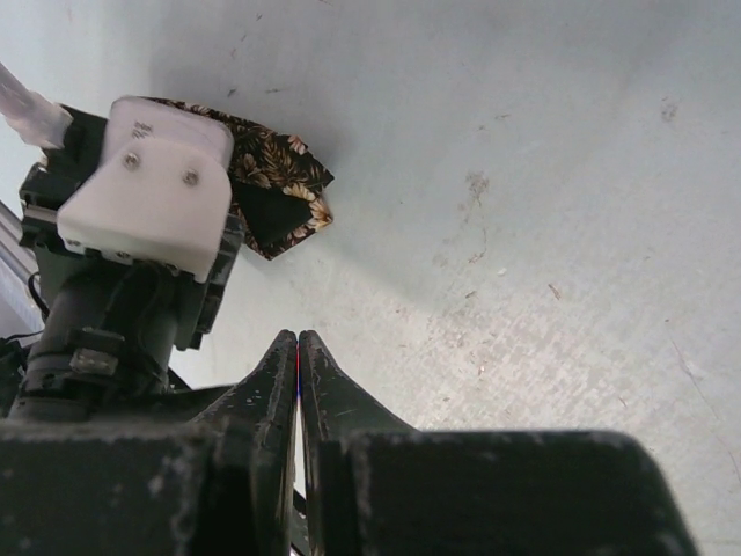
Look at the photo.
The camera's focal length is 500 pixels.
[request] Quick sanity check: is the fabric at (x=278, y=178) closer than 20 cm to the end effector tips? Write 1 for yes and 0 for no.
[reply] 1
